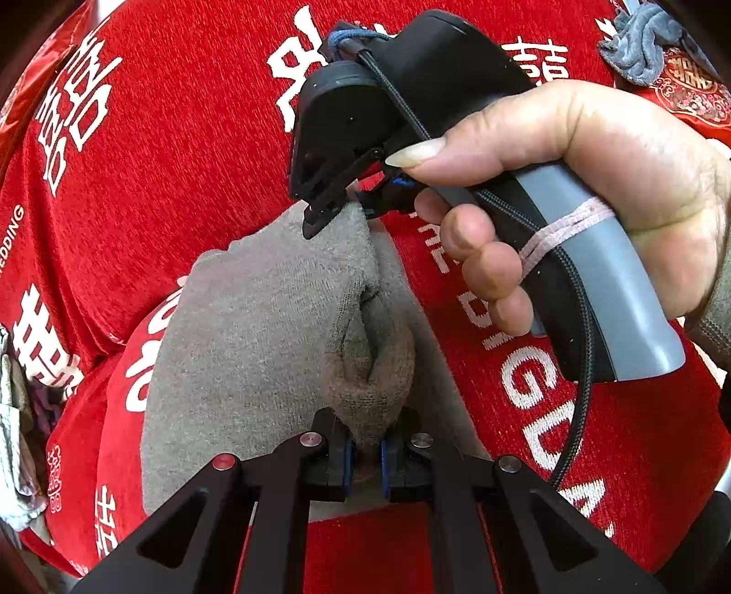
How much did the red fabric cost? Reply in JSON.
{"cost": null, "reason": "The price can't be told from the photo."}
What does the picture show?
A hand holds a black and grey handheld gripper pinching a grey knitted cloth, while another black gripper at the bottom also holds it, over red fabric with white lettering and Chinese characters.
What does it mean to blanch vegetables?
Boil briefly, then cool in ice water.
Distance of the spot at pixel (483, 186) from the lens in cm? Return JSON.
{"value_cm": 8.4}
